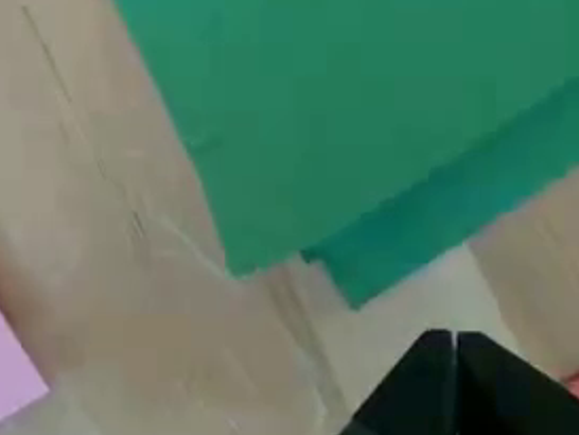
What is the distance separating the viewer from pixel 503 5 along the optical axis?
14.6 centimetres

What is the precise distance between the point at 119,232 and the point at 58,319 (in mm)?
22

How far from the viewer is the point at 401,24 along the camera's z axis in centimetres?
14.6

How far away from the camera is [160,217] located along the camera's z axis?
148mm

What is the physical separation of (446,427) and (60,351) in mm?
100

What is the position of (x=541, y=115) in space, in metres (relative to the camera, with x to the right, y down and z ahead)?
(0.055, -0.022, 0.145)

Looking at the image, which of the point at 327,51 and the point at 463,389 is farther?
the point at 327,51

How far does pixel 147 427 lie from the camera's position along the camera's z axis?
14.7 centimetres

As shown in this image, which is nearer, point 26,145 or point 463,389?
point 463,389

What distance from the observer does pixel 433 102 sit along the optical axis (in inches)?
5.75

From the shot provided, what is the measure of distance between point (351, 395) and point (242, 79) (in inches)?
2.76

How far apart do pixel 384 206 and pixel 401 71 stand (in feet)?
0.10

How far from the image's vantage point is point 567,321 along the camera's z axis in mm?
145

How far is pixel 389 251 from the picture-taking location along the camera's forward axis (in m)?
0.15

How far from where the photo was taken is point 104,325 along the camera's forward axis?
0.15 m

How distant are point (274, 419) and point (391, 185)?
5.5 cm

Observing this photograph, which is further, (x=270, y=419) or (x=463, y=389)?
(x=270, y=419)

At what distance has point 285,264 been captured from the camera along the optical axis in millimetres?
147

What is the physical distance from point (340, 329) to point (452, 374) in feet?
0.20

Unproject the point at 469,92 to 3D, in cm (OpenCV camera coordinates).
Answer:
(3.9, -2.7, 14.6)

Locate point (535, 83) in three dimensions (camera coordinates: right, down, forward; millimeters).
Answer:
(53, -29, 146)
